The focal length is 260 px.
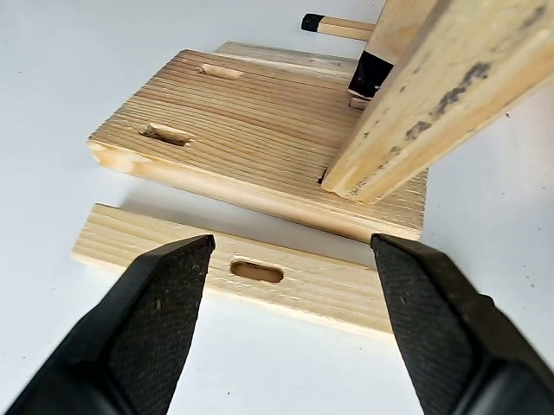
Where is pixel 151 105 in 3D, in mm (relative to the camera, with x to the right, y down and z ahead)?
(-105, -94, 209)

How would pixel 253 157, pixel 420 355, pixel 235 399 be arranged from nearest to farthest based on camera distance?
pixel 420 355 → pixel 235 399 → pixel 253 157

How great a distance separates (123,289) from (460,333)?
73mm

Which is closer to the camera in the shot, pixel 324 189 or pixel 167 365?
pixel 167 365

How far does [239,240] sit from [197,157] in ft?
0.231

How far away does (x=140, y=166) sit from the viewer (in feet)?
0.640

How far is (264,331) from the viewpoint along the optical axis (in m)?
0.152

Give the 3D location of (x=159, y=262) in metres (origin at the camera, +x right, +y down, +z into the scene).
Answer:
(-0.033, 0.010, 0.069)

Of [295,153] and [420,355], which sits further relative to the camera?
[295,153]

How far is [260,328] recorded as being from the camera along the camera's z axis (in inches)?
5.99

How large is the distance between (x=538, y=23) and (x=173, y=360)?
13.0cm

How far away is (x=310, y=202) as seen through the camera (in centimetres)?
16.8

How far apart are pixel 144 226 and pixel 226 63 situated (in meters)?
0.174

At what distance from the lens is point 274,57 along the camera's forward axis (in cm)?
28.2

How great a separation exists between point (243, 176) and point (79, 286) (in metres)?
0.124

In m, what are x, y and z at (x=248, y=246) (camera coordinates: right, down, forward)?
(-0.022, 0.014, 0.157)

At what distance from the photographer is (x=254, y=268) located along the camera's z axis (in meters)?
0.152

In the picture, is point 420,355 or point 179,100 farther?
point 179,100

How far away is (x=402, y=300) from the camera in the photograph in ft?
0.246

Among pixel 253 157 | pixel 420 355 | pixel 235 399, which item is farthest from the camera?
pixel 253 157

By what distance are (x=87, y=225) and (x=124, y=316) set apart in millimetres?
143

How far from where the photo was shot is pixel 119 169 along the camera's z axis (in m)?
0.208

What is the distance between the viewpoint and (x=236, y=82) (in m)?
0.229
